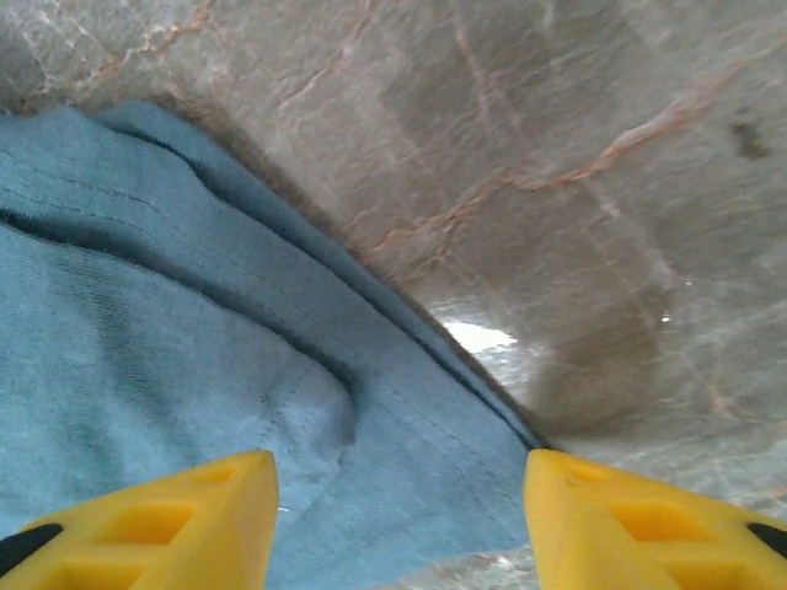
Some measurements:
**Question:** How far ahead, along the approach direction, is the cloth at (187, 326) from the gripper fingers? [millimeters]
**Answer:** Roughly 15 millimeters

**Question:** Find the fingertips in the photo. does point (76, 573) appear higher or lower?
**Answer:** Lower

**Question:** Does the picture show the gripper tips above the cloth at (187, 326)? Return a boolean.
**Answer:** False

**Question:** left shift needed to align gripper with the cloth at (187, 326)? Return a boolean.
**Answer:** True

